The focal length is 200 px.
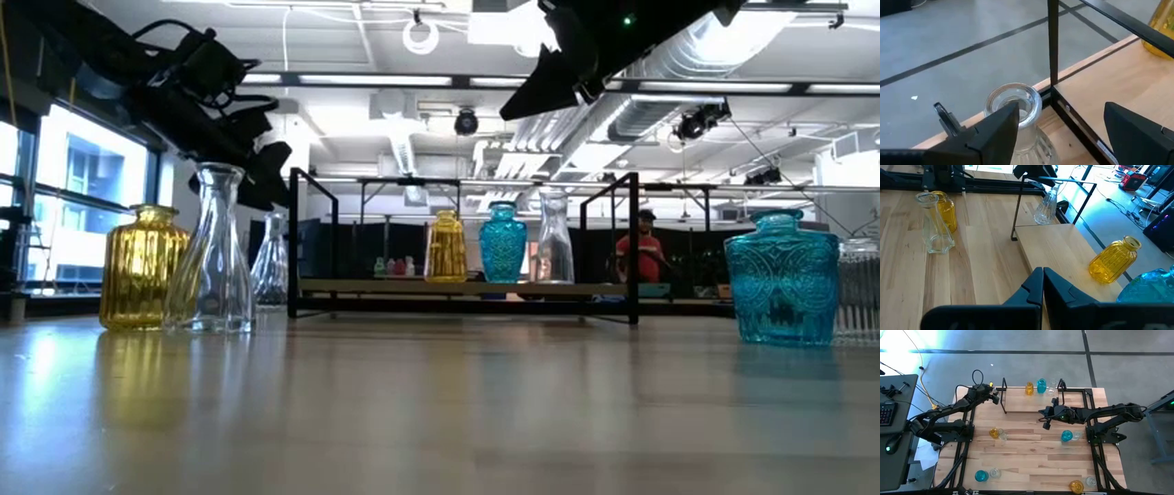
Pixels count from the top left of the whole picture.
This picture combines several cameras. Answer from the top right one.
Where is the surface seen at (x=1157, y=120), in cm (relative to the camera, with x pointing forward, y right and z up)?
(20.2, 14.4, -4.2)

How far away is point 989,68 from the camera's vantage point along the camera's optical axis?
1548mm

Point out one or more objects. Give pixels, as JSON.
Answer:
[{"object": "clear vase", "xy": [1035, 159]}]

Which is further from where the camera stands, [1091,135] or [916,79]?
[916,79]

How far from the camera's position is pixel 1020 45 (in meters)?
1.697

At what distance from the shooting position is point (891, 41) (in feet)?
6.176

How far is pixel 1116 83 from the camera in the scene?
23.9cm

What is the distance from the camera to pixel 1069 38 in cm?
169.5

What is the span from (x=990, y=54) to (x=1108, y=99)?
1.496 m

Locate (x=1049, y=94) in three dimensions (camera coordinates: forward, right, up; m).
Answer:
(0.261, 0.030, -0.016)

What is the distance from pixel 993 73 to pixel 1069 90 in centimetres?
131.0

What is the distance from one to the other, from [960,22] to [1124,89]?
6.671 feet

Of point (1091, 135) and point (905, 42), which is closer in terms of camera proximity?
point (1091, 135)

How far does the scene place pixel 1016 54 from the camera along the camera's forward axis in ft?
5.334

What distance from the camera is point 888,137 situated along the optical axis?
49.25 inches

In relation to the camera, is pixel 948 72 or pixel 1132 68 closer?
pixel 1132 68

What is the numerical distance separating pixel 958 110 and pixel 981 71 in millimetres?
349

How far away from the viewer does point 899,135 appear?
1.249 m
